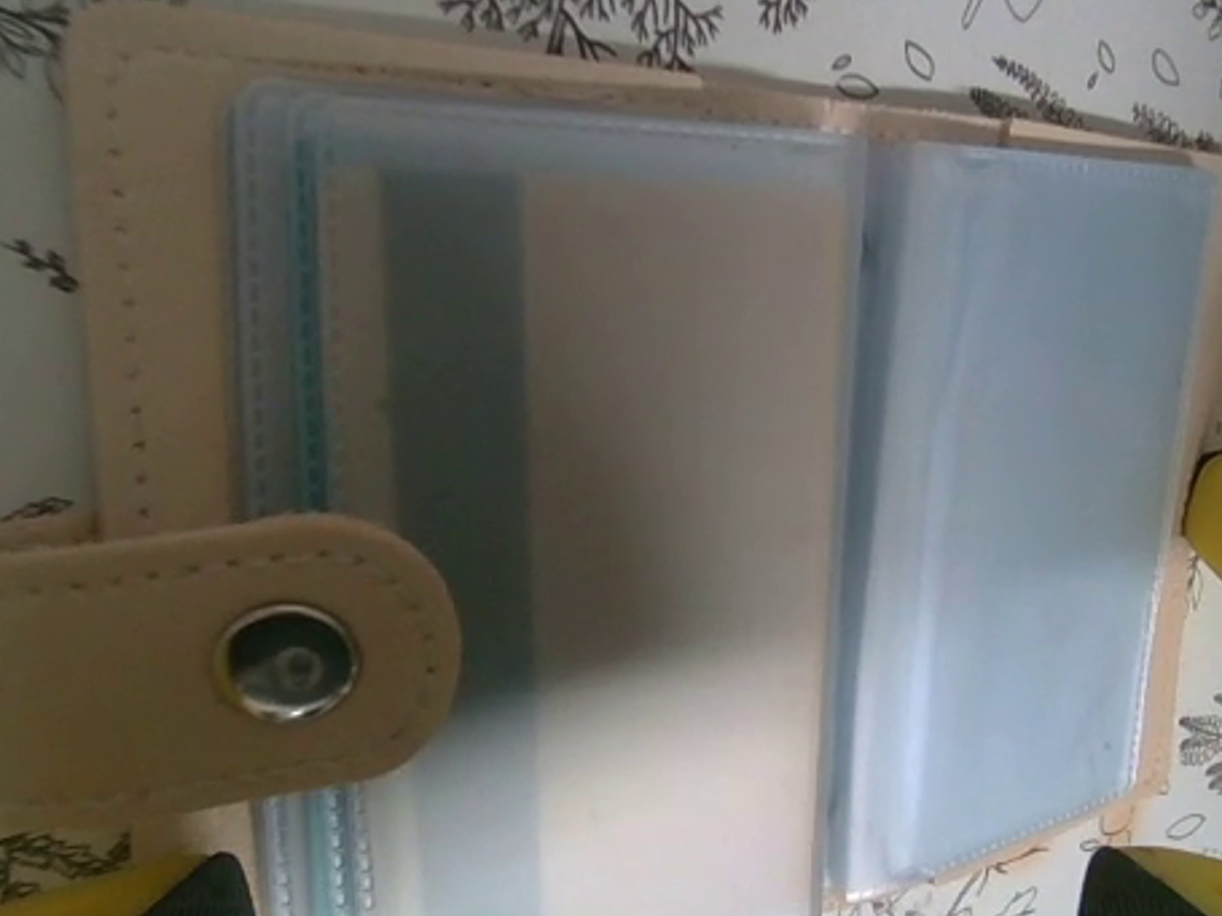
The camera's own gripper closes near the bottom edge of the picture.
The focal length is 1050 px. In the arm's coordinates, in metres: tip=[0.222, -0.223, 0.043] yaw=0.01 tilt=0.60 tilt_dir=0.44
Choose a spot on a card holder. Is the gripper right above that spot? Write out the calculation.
Card holder: pixel (584, 546)
Where the gripper would land: (555, 802)
Gap right in the picture ≈ 0.003 m
Gap up in the picture ≈ 0.028 m
Picture right, in the arm's axes = (cos(yaw), sin(yaw)) = (cos(0.01), sin(0.01)) = (1.000, 0.010)
Picture up, in the arm's axes = (-sin(yaw), cos(yaw)) = (-0.010, 1.000)
Move = gap right × picture right + gap up × picture up = 0.003 × (1.000, 0.010) + 0.028 × (-0.010, 1.000) = (0.003, 0.028) m
Goal = tip + move = (0.222, -0.223) + (0.003, 0.028) = (0.225, -0.195) m
Length of the move = √(0.003² + 0.028²) = 0.028 m
Lined up (within 0.02 m)? 0.028 ≥ 0.02, so no
